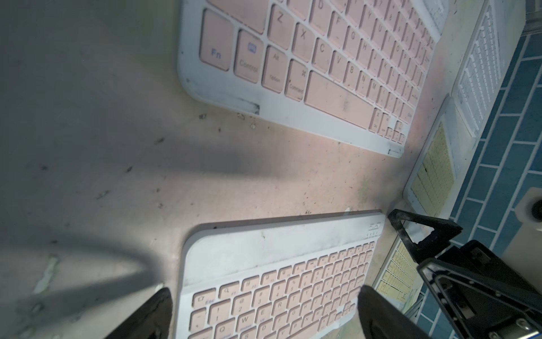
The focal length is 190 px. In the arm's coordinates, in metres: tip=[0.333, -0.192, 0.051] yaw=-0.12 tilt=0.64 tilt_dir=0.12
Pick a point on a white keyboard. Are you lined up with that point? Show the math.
White keyboard: pixel (322, 66)
Where the gripper would land if lowered straight down: (234, 250)
Error right in the image ~ 0.066 m
Error up in the image ~ 0.104 m
Image right, in the arm's axes = (cos(yaw), sin(yaw)) = (cos(-0.12), sin(-0.12)) = (0.993, -0.120)
Image up, in the arm's axes = (-sin(yaw), cos(yaw)) = (0.120, 0.993)
Move = error right * image right + error up * image up = 0.066 * (0.993, -0.120) + 0.104 * (0.120, 0.993) = (0.078, 0.095) m
Goal = tip + move = (0.333, -0.192) + (0.078, 0.095) = (0.411, -0.097) m
Length of the move = sqrt(0.078**2 + 0.095**2) = 0.123 m
Lined up (within 0.02 m)? 0.123 >= 0.02, so no
